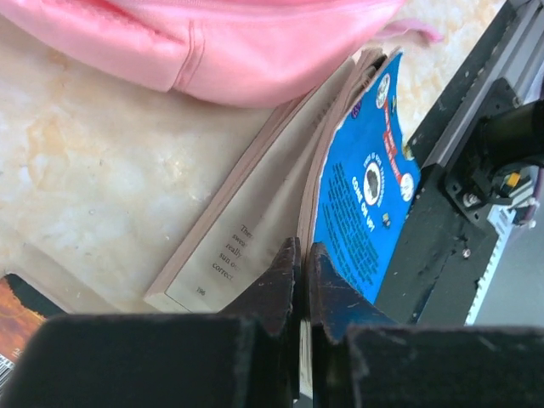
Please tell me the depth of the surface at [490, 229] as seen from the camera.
36.5 cm
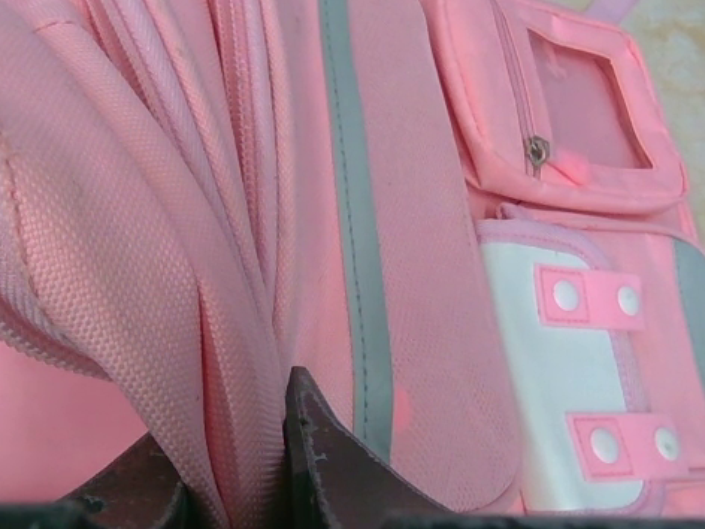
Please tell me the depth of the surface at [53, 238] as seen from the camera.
8.4 cm
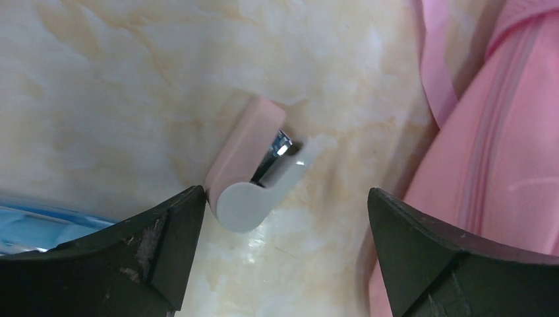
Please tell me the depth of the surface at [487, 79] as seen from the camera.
17.9 cm
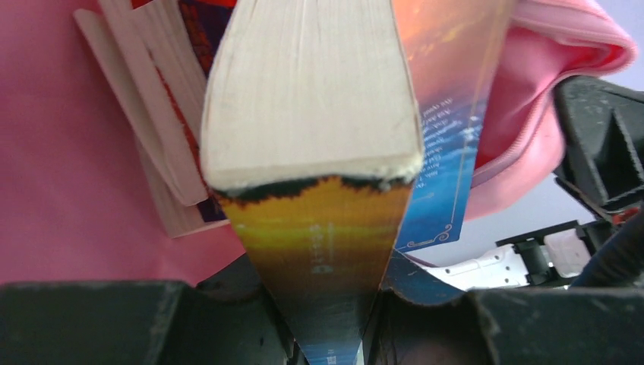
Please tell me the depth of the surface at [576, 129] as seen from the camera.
18.2 cm
